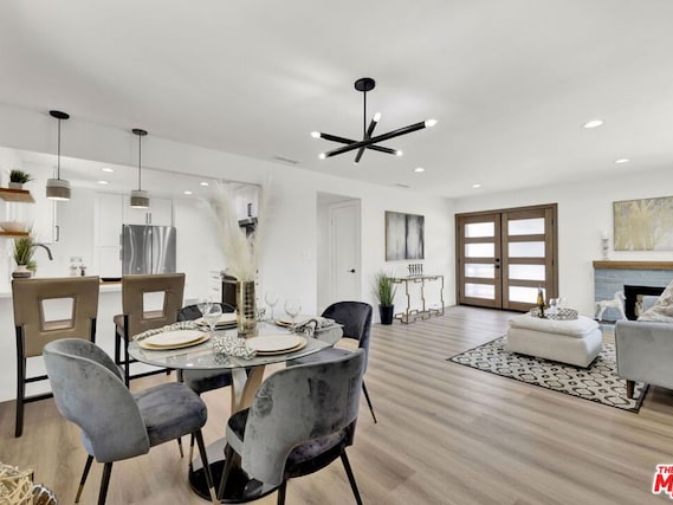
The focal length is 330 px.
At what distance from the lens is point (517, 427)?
2303 mm

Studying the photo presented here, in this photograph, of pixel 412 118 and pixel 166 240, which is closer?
pixel 412 118

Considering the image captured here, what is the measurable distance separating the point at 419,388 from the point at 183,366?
2250 millimetres

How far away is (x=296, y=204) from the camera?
4569 mm

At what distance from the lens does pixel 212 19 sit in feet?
5.69

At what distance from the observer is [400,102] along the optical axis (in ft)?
8.83

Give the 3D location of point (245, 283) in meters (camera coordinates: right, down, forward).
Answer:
(-0.51, 0.17, 1.81)

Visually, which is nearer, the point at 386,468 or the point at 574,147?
the point at 386,468

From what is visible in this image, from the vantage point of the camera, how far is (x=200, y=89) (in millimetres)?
2465

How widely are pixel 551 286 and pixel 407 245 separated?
275 cm

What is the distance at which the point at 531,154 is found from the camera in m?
4.18

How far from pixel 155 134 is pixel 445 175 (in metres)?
4.05

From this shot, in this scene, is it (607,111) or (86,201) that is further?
(86,201)

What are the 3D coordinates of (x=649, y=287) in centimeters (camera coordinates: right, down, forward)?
(475, 54, 507)

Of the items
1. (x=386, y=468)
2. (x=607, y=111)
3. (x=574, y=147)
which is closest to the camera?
(x=386, y=468)

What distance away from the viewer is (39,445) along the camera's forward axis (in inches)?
81.0

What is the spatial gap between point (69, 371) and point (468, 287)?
7.42 m

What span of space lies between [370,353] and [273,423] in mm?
3044

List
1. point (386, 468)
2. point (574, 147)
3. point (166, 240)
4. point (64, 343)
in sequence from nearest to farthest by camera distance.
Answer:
point (64, 343) → point (386, 468) → point (574, 147) → point (166, 240)

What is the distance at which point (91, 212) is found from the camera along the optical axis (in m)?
5.13

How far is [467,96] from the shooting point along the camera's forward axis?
261 centimetres

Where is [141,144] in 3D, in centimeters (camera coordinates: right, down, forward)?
(-200, -110, 333)

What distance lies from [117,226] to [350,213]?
3945 mm
